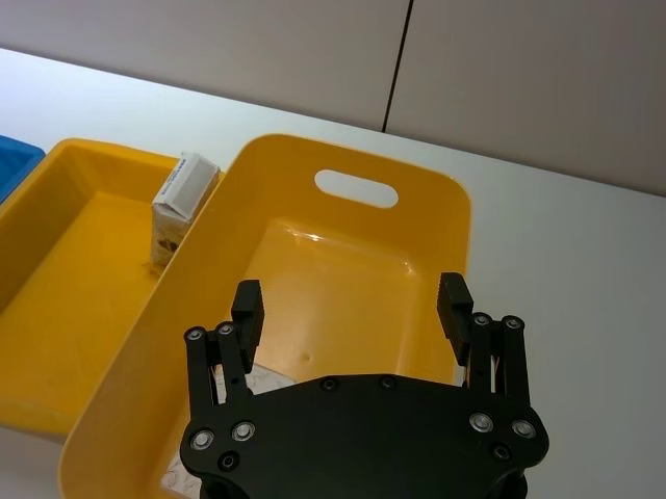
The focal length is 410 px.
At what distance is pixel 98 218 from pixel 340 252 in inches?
10.09

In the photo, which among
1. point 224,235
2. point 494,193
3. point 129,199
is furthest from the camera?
point 494,193

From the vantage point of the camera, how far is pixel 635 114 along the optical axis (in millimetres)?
421

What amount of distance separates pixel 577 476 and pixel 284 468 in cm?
34.4

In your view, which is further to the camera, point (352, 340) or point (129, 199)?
point (129, 199)

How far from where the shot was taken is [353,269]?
0.416m

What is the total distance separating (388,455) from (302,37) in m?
0.464

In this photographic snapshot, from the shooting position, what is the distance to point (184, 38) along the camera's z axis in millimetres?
502

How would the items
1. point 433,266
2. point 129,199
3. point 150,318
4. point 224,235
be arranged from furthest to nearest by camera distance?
point 129,199 > point 433,266 > point 224,235 > point 150,318

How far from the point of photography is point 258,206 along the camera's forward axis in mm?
403

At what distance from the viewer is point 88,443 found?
9.34 inches

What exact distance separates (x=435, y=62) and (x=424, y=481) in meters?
0.438

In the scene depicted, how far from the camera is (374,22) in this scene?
423mm

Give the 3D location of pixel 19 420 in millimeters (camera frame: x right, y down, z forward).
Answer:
(-208, 114, 268)

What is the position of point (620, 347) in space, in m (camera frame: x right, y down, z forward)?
(0.283, 0.098, 0.400)

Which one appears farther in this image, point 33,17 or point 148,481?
point 33,17

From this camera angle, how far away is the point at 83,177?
420 mm

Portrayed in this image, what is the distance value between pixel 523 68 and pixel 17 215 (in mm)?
502

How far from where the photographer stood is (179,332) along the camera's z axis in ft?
1.043

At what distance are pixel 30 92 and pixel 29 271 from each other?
28.6 centimetres

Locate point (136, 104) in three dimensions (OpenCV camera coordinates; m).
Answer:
(-0.257, -0.187, 0.527)

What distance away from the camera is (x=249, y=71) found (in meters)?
0.518

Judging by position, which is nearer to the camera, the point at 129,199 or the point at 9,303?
the point at 9,303
